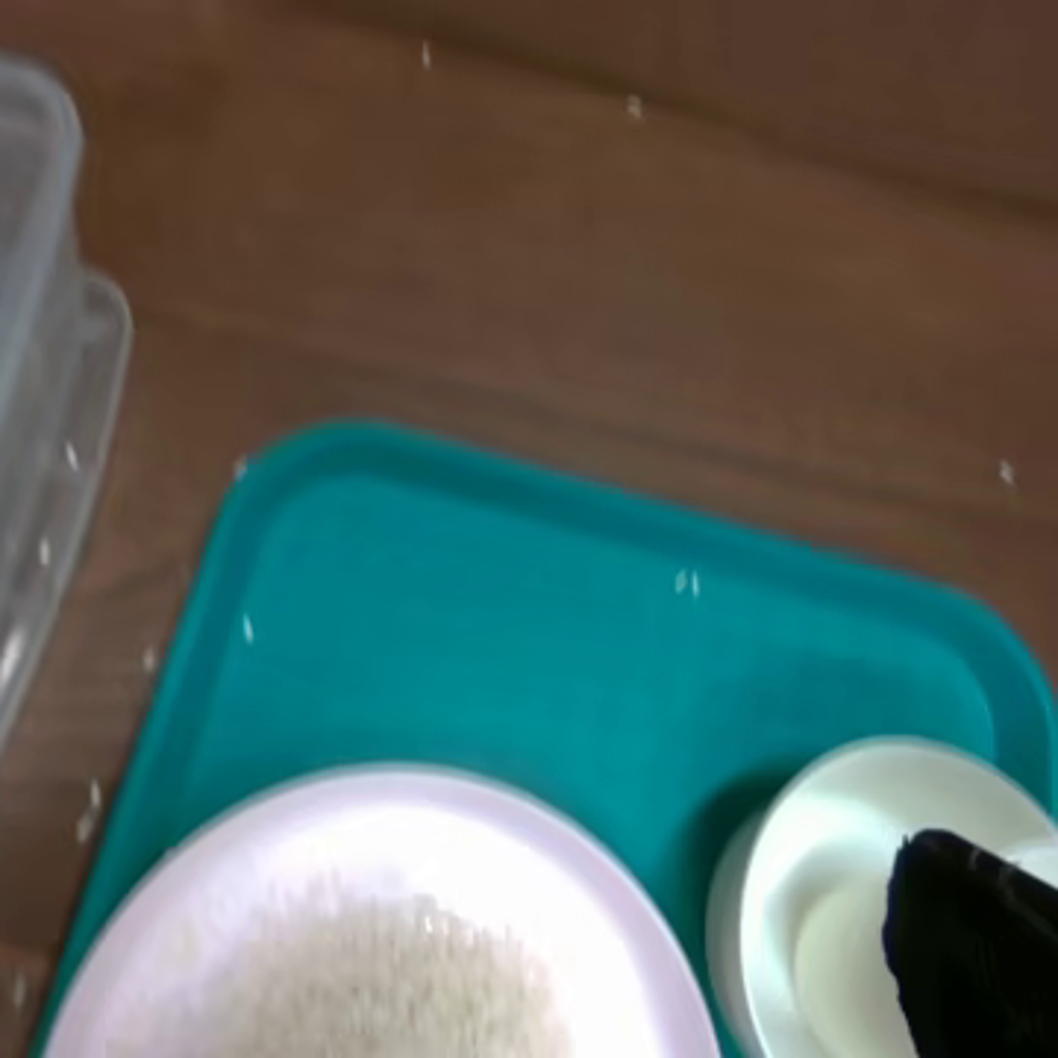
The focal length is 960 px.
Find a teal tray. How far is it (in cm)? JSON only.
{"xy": [465, 612], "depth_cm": 32.6}
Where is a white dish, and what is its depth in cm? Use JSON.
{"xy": [797, 894], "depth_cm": 30.1}
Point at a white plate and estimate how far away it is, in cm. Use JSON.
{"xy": [371, 833], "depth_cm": 28.1}
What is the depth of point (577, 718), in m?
0.321
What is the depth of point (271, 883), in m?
0.274
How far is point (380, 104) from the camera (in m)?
0.399
